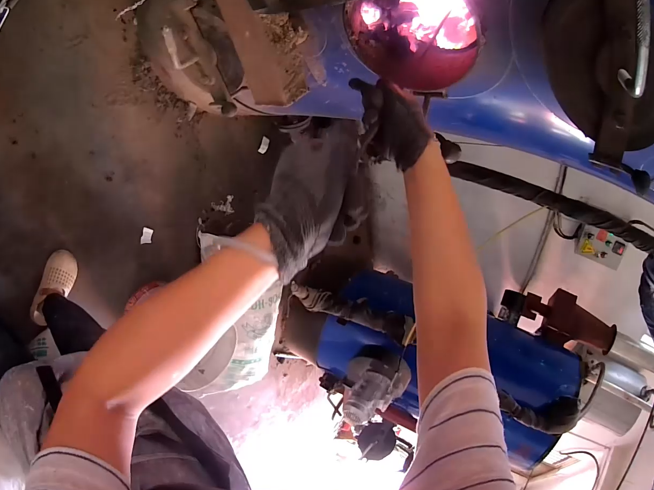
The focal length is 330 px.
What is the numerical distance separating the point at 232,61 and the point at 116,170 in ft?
1.82

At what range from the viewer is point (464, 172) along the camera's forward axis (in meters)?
1.37

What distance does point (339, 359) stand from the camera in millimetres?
1926

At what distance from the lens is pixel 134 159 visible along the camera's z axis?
922 millimetres

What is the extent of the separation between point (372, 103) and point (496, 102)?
1.224ft

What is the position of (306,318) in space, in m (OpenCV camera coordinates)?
(-0.110, 0.423, 1.869)

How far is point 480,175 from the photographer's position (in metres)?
1.32

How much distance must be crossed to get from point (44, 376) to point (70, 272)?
54.4cm

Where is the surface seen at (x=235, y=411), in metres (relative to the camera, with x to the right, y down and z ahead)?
(-0.539, 1.057, 1.844)

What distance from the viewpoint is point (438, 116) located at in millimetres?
689

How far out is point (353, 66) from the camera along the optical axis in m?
0.60

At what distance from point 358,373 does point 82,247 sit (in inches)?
47.47

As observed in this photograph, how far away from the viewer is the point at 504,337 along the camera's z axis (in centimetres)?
189.7

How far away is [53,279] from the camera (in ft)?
2.37

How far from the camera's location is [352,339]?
1.74 metres

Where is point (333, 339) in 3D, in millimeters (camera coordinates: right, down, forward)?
(47, 538, 1851)
